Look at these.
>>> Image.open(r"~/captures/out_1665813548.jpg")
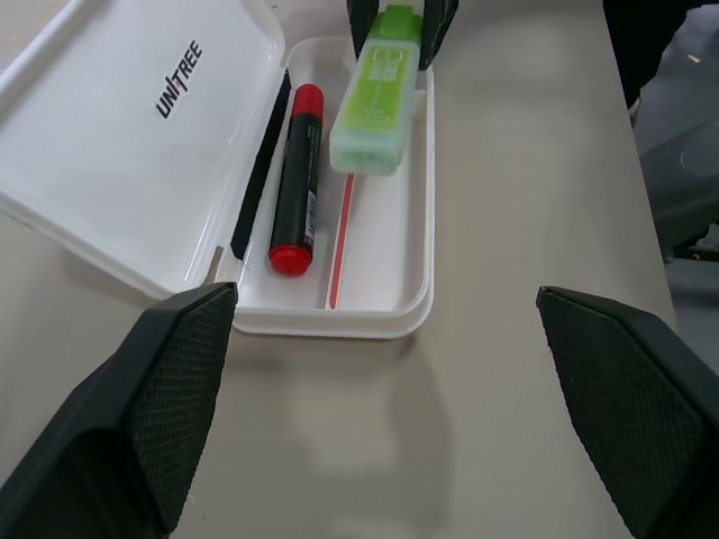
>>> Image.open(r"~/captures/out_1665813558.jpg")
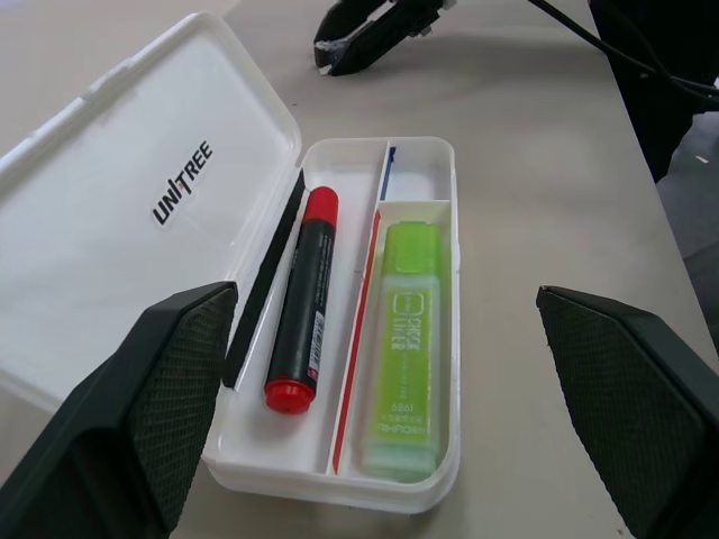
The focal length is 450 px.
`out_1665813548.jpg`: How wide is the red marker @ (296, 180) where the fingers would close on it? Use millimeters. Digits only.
17
